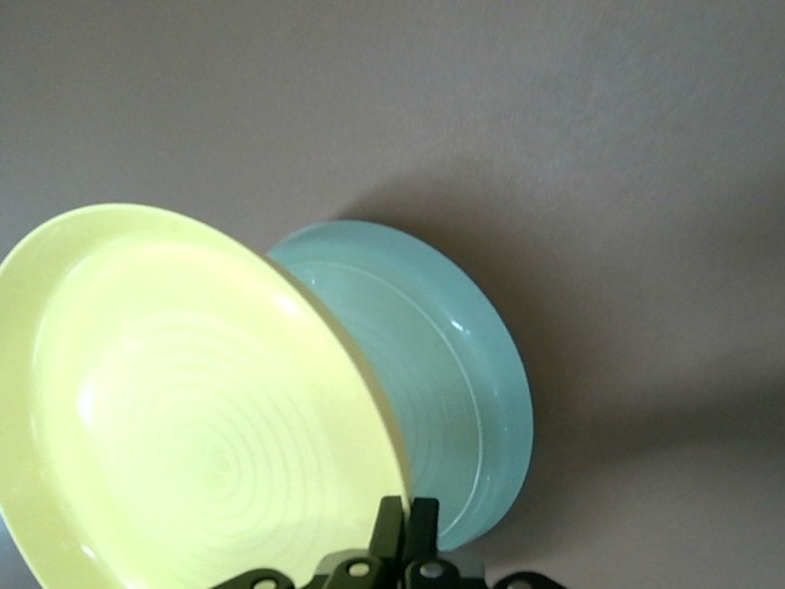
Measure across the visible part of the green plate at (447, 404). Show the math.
Real span ≈ 15.1 cm
Opposite edges: (346, 220), (511, 503)
Apparent span = √((511 − 346)² + (503 − 220)²) = 328 px
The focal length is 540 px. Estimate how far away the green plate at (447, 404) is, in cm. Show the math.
Distance = focal length × real span / apparent span = 540 × 15.1 / 328 = 24.9 cm
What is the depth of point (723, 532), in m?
0.215
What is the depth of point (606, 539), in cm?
24.0
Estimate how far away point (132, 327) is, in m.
0.181
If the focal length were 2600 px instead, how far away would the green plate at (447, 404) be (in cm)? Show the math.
Distance = focal length × real span / apparent span = 2600 × 15.1 / 328 = 119.7 cm
